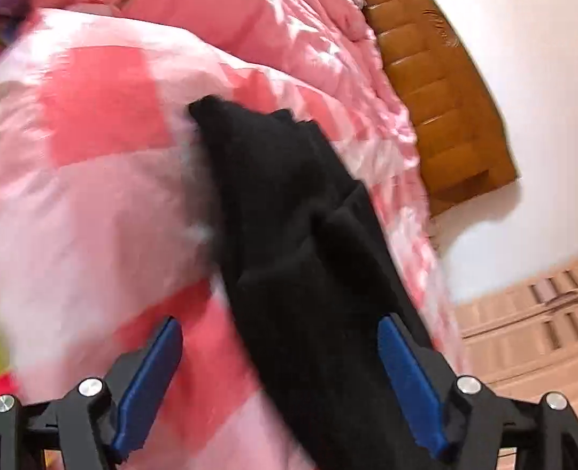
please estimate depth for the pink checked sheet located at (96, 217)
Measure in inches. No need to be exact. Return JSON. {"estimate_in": 4}
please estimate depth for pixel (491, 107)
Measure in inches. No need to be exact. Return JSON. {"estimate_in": 55}
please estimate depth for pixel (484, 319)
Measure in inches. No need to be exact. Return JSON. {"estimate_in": 60}
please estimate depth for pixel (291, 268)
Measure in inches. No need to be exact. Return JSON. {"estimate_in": 5}
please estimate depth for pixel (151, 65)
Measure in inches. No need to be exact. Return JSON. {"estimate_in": 5}
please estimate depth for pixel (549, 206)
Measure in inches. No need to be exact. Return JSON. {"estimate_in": 57}
